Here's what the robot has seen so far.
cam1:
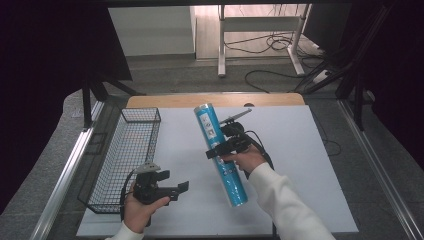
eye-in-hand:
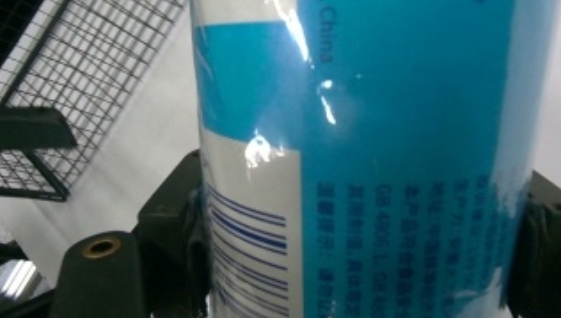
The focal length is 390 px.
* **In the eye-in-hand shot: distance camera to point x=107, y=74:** 322 millimeters
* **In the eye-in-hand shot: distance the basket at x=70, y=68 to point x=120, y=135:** 91 millimeters
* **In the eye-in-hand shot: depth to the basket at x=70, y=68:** 342 millimeters
